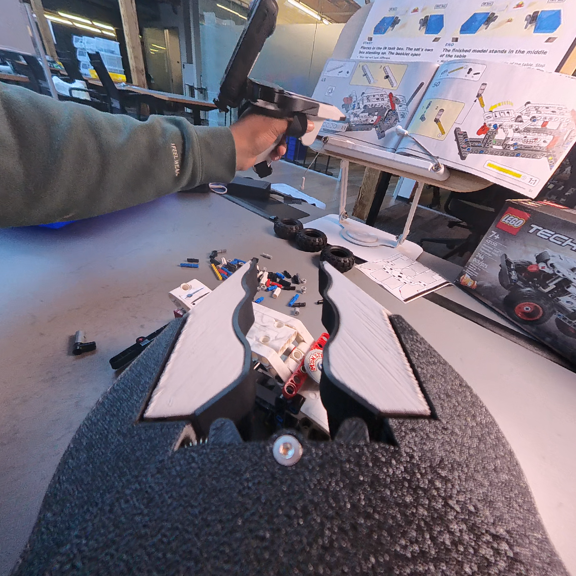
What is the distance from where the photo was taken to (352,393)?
2.63 inches

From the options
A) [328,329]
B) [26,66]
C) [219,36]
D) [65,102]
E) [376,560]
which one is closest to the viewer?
[376,560]

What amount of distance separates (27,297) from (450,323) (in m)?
0.50

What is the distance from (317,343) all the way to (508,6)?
1.607 ft

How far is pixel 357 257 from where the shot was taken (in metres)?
0.46

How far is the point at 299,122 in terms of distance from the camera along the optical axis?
0.38 meters

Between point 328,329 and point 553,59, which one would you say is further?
point 553,59

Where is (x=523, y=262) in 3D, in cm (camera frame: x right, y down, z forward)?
(31.4, -3.4, 33.1)

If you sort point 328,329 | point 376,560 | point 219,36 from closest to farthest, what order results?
point 376,560, point 328,329, point 219,36

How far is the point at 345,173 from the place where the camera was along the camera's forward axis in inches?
19.34

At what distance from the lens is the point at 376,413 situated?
0.204 ft

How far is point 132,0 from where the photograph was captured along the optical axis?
3.91 meters

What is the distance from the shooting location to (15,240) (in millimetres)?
353

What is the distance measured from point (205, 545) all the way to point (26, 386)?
249 mm

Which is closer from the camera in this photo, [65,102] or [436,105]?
[65,102]

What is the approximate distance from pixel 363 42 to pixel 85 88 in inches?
99.82

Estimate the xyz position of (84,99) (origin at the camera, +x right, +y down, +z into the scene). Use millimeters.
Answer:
(-1572, -1465, 1978)

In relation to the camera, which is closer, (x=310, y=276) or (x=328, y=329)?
(x=328, y=329)

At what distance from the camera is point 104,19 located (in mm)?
4912

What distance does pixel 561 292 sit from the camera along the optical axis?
0.981 ft

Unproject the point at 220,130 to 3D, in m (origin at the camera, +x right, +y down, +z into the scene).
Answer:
(-0.092, -0.219, 0.351)

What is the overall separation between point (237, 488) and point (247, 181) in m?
0.69

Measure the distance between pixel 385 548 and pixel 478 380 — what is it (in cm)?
29.5
